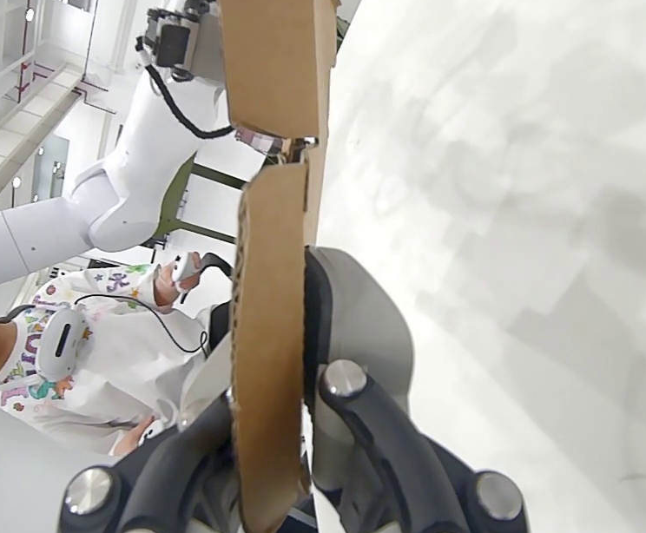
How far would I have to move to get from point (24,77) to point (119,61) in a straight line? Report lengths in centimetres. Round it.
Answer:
It comes to 140 cm.
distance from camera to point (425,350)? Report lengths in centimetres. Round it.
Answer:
Maybe 32 cm.
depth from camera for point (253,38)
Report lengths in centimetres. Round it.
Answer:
Roughly 8 cm.
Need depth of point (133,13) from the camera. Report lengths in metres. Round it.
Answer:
5.05 m from the camera.
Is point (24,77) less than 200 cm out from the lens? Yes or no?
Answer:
no
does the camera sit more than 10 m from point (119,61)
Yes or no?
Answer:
no
